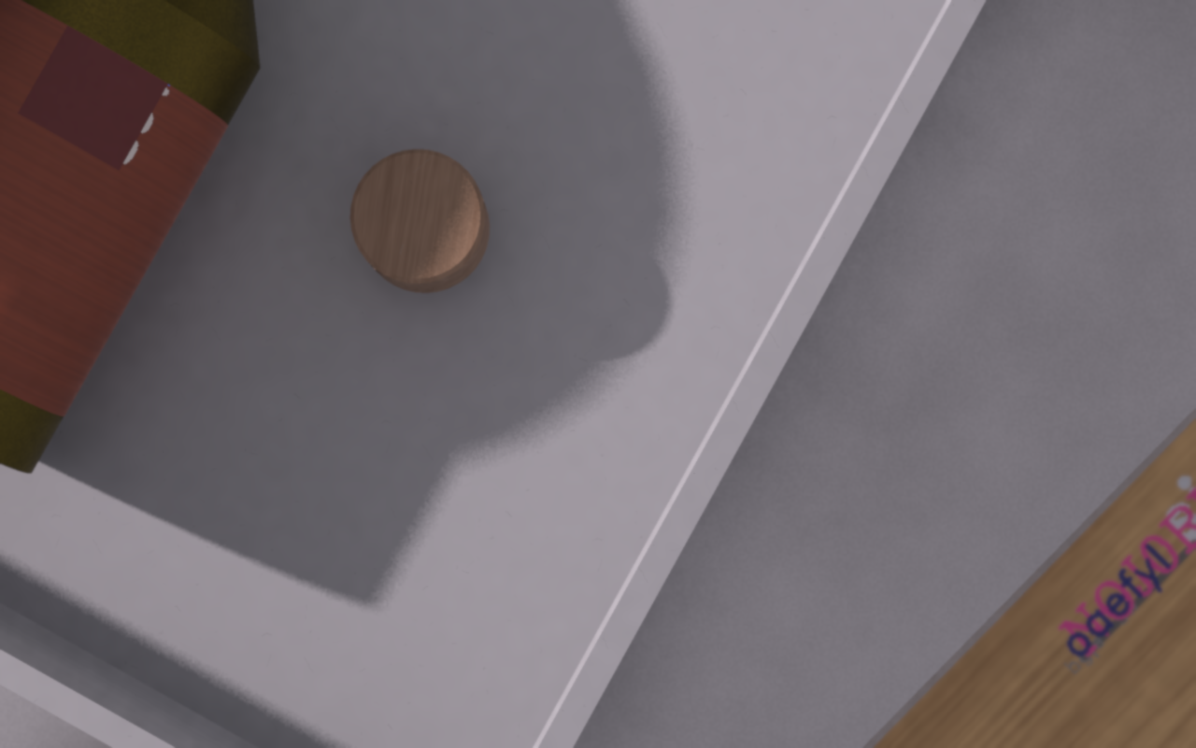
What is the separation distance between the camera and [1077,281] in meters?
0.718

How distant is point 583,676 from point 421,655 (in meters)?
0.082

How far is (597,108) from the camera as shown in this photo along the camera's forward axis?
28.27 inches

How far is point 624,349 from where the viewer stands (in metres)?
0.715

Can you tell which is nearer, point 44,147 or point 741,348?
point 44,147

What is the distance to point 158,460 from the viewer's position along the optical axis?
714 mm

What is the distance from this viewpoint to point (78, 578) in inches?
28.05

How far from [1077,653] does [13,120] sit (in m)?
0.977

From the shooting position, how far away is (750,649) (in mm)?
714

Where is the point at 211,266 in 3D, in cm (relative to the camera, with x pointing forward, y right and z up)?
(71.6, -9.3, 2.6)

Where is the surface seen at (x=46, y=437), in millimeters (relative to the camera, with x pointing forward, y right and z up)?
(677, -125, -14)

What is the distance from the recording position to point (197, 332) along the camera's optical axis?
0.716m

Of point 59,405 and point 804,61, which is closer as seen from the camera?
point 59,405

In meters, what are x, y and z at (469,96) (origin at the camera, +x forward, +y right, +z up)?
(0.718, -0.031, 0.067)

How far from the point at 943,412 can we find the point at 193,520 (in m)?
0.181

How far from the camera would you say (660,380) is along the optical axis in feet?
2.344

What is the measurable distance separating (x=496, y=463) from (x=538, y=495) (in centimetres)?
1.3

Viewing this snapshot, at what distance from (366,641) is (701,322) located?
0.110 metres

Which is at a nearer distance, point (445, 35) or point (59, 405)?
point (59, 405)

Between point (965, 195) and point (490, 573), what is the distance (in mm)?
146

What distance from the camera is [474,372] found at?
0.715 meters
